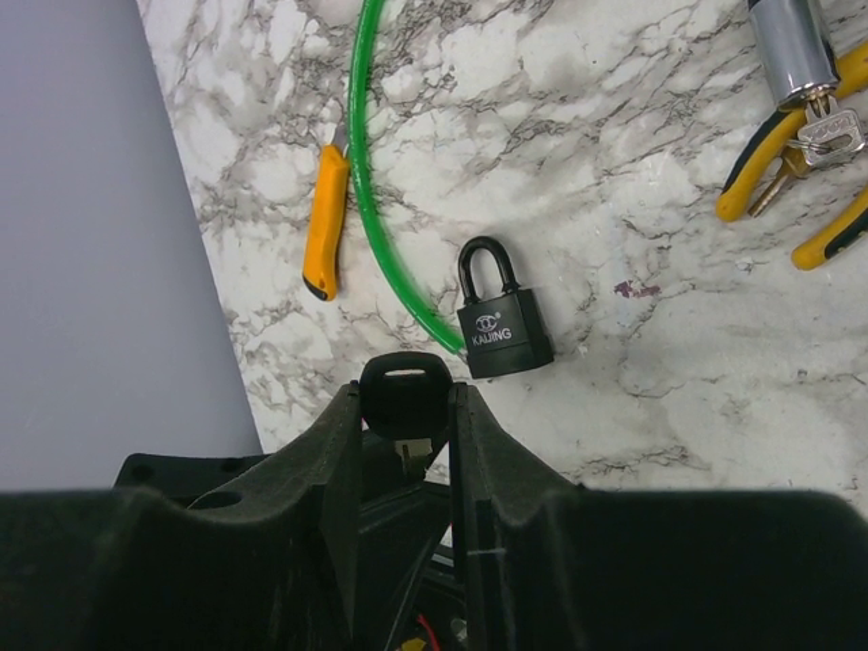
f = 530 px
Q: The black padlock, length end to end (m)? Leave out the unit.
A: 0.086
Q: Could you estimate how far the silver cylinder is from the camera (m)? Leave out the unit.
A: 0.189
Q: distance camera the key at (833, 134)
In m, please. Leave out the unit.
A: 0.193
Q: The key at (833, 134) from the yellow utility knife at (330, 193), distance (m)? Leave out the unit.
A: 0.325
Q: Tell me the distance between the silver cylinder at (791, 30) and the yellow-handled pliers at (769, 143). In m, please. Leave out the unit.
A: 0.042
